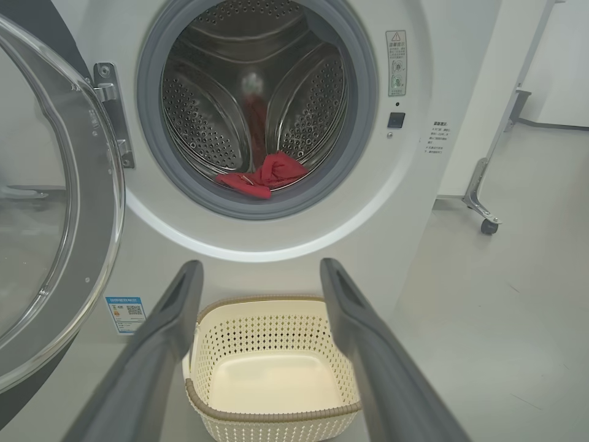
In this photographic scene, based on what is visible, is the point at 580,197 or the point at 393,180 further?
the point at 580,197

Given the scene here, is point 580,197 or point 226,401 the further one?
point 580,197

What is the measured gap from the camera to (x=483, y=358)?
2.082ft

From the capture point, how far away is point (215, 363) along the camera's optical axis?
0.52m

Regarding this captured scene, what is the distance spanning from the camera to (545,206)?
132.7cm

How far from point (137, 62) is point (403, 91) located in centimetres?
33.1

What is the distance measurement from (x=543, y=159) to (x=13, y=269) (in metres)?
2.39

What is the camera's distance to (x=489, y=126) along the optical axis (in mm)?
1025

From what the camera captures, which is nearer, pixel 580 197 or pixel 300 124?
pixel 300 124

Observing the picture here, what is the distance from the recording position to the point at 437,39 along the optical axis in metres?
0.36

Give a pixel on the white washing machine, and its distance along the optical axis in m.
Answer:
(416, 202), 0.474 m

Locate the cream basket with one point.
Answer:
[207, 404]

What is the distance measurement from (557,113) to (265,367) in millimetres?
3124

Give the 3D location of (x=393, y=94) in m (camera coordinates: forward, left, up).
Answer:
(0.399, -0.125, 0.161)

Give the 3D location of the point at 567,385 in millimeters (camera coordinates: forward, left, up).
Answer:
(603, -510, -308)

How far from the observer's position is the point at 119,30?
1.011 feet

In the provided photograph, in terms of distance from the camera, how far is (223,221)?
0.46 m

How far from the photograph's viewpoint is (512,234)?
109.3cm

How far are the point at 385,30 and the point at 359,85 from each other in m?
0.06
